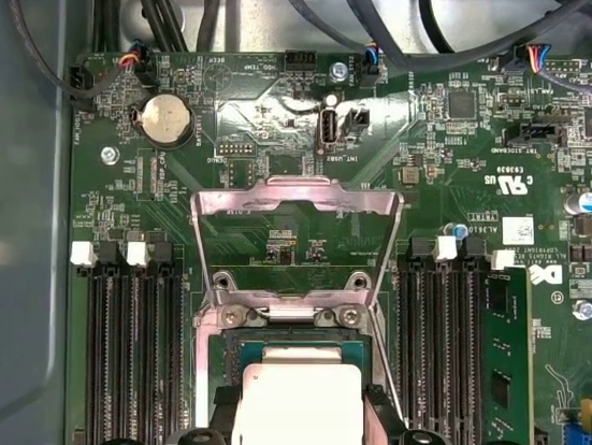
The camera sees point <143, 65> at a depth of 16.0 cm.
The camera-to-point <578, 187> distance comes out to 18.2 cm.
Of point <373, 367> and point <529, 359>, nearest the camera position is point <529, 359>.
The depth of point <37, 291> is 15.0 cm.
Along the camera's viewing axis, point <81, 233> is 16.9 cm out.
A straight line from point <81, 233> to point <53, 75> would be 6.1 cm long.
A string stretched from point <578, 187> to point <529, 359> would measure 8.2 cm.
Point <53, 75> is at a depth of 14.7 cm.
